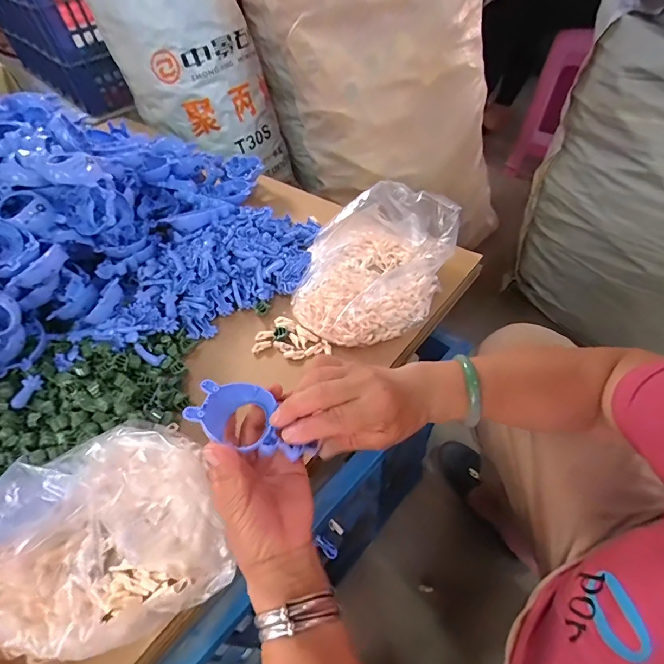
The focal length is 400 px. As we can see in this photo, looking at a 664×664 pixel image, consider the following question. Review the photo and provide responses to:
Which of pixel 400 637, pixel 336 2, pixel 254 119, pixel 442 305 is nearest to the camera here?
pixel 442 305

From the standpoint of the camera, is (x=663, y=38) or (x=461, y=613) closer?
(x=663, y=38)

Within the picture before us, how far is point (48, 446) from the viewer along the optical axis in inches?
15.94

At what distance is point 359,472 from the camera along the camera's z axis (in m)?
0.416

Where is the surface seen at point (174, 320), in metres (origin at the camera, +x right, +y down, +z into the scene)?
(-0.200, -0.014, 0.506)

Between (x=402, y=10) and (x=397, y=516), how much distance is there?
36.82 inches

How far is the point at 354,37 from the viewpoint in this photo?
2.542 feet

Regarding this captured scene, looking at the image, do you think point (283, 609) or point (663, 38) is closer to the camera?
point (283, 609)

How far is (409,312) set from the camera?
0.497 metres

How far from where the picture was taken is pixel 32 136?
49.2 cm

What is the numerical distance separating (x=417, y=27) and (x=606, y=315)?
0.666 metres

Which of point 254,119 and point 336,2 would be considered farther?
point 254,119

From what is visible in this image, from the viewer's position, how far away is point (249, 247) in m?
0.549

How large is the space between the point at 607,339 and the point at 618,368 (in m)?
0.590

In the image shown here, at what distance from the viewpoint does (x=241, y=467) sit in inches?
11.37

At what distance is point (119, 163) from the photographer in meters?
0.539

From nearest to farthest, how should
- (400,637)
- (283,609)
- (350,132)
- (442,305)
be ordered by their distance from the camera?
(283,609) → (442,305) → (400,637) → (350,132)

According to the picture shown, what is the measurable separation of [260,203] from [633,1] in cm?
67.5

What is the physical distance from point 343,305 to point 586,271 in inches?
23.77

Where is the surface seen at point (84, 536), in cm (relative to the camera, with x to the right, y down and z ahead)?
(-17.3, 14.4, 27.9)

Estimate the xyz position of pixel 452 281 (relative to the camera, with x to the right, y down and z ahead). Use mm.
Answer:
(159, -66, 525)

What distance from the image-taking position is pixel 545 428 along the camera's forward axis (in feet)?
1.266

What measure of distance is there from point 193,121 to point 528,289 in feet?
3.088
